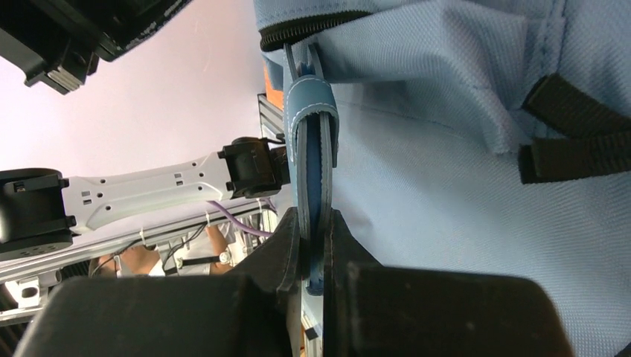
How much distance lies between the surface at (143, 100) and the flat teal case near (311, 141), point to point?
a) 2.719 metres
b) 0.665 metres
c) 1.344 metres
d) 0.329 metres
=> b)
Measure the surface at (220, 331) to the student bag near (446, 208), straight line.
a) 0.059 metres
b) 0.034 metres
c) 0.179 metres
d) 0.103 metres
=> c)
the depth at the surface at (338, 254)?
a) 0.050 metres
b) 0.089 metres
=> b)
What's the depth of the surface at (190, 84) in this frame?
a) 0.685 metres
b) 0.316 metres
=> a)
